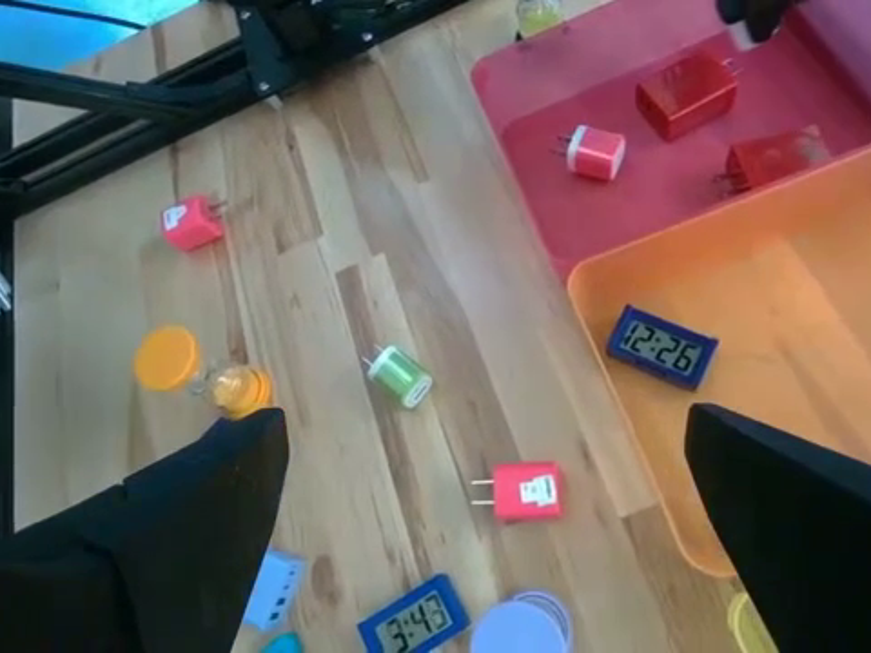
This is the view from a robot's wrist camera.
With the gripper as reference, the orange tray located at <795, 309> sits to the right.
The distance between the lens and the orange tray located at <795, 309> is 0.378 metres.
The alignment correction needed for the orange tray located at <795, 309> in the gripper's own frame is 0.217 metres to the right and 0.067 metres down.
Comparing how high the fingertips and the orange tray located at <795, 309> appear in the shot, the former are lower.
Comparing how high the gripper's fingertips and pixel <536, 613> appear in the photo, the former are higher.
